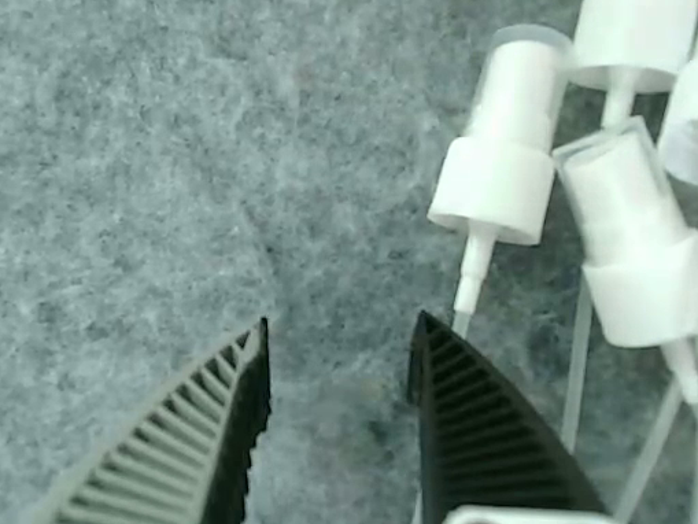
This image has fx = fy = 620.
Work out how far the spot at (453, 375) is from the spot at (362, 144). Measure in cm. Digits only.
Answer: 5.3
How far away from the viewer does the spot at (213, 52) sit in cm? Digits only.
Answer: 13.2
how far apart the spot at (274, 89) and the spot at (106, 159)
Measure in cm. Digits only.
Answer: 3.9
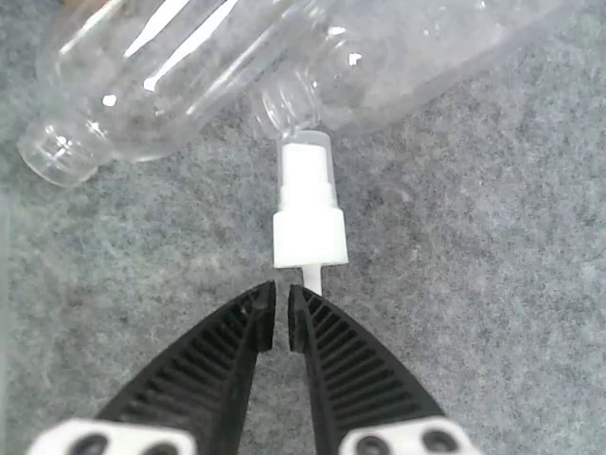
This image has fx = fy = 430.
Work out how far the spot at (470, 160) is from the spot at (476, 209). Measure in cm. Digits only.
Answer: 2.0
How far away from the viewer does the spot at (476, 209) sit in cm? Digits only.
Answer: 17.3
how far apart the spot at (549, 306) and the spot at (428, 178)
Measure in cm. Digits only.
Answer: 7.6
